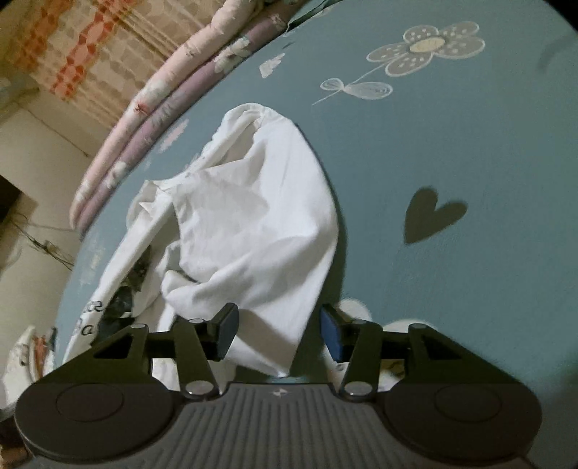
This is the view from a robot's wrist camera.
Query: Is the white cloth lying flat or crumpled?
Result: Crumpled
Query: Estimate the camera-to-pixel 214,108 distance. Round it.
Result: roughly 58 centimeters
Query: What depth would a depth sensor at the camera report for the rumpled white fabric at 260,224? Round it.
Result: roughly 19 centimeters
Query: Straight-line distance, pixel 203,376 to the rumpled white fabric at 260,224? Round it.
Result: roughly 14 centimeters
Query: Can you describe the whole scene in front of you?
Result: A crumpled piece of white fabric lies on a blue-green surface decorated with flower and heart shapes. My black gripper fingers are at the bottom of the view, close to the fabric. Pinkish floral edging runs along the upper left, with a patterned orange-brown area and some floor beyond it.
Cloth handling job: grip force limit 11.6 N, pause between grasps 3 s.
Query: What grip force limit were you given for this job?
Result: 11.6 N
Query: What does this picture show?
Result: It shows a black two-fingered gripper near a rumpled white cloth on a blue-green surface with flower and heart designs.
